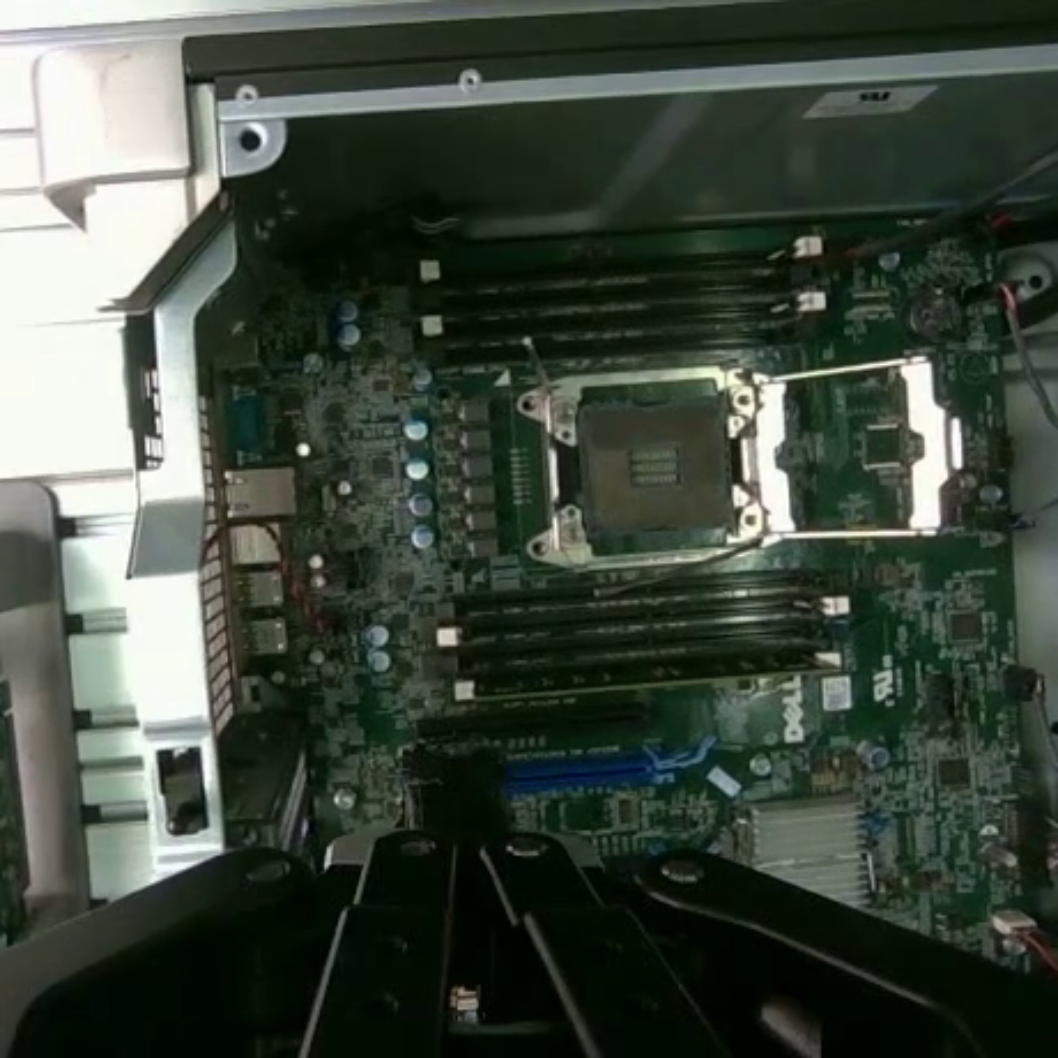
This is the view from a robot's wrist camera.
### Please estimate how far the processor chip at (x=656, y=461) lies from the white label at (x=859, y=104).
6 in.

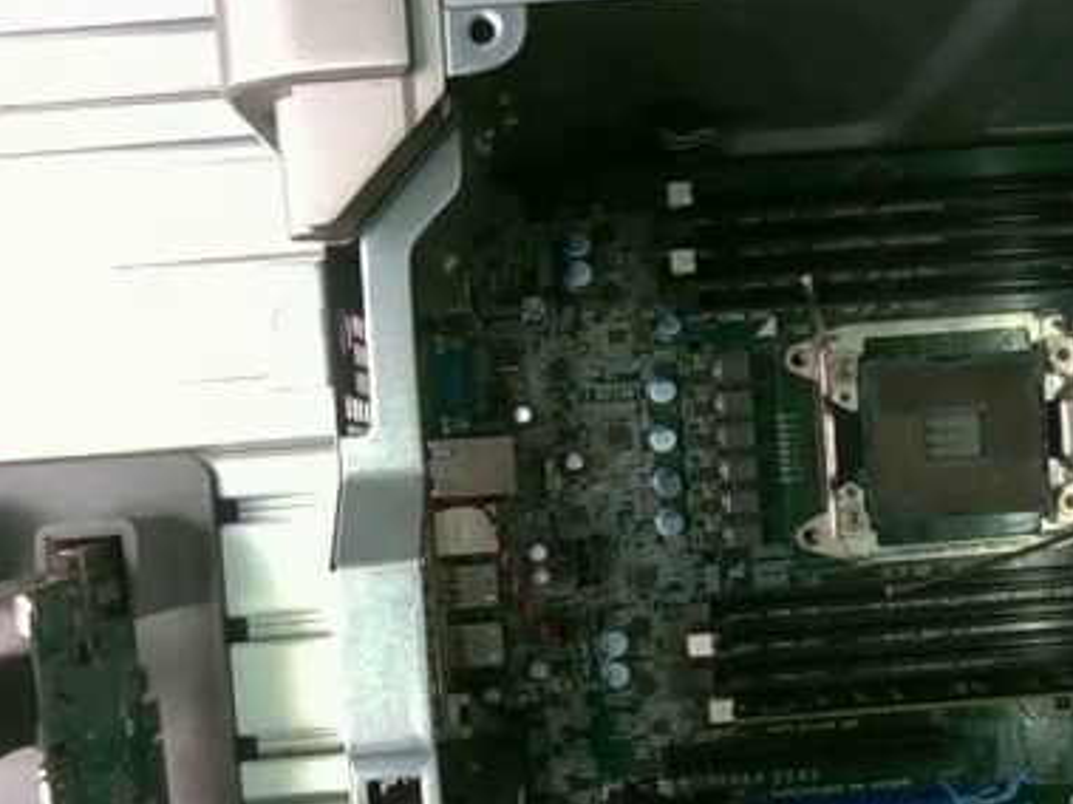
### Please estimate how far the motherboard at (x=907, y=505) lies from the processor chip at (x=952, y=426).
1 in.

